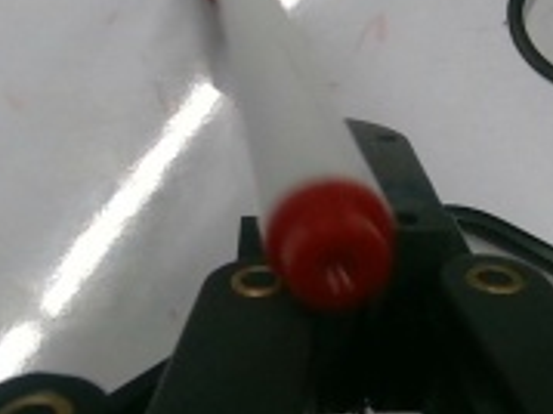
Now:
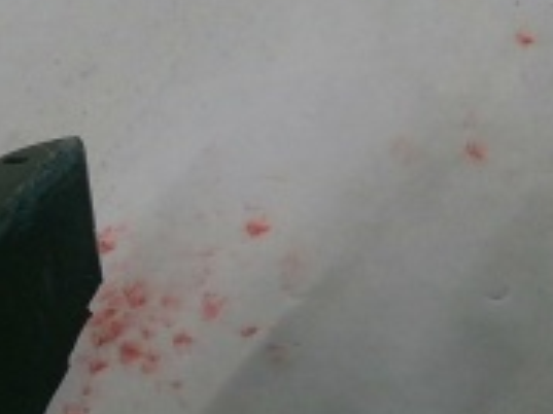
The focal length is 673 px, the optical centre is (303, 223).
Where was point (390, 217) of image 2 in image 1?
out of view
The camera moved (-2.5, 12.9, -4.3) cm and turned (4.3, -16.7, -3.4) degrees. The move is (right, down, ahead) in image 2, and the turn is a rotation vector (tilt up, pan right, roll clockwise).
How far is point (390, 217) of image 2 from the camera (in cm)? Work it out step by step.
Match in image 1: out of view, so can't triangulate
Depth by eye ~ 12.9 cm
